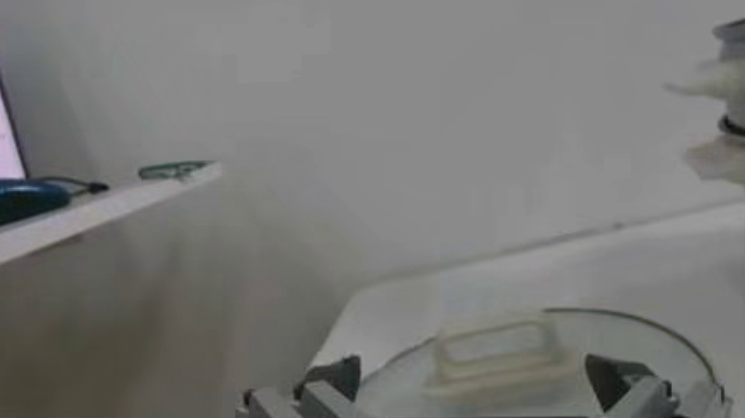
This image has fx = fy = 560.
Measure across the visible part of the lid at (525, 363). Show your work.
Physical size ≈ 26.8 cm
Edges: (383, 367), (705, 358)
Size in pixels = √((705 − 383)² + (367 − 358)²) = 322 px
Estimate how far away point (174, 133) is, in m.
0.734
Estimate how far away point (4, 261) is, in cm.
34.7
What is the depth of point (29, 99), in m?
0.738
